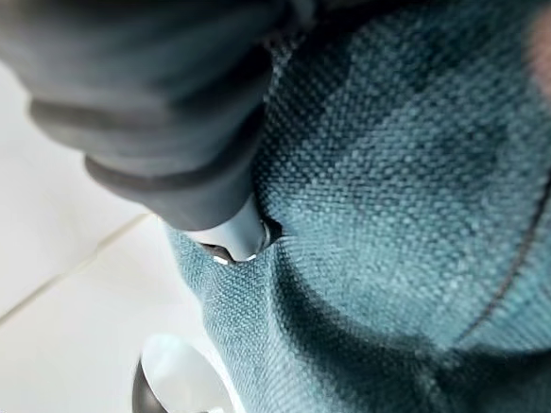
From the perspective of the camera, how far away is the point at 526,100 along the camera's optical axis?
65mm

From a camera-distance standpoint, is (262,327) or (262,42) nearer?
(262,42)

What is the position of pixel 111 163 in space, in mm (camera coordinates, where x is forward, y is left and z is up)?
(71, 40, 10)

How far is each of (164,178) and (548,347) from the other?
0.362 ft

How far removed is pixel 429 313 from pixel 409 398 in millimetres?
25

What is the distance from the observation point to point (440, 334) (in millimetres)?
88

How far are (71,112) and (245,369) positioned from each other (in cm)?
10.3

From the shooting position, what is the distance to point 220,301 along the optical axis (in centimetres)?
11.4

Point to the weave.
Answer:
[392,198]

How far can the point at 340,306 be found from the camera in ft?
0.303

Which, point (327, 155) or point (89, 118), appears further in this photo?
point (327, 155)

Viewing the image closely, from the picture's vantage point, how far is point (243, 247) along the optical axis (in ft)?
0.304

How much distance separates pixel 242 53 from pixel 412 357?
0.095m

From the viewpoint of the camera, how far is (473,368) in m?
0.087

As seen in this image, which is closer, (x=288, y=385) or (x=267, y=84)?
(x=267, y=84)

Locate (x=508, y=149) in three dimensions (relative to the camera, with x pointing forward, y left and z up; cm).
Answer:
(6.7, -5.1, 1.2)

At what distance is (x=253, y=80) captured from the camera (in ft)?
0.203

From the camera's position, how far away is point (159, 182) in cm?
7.1
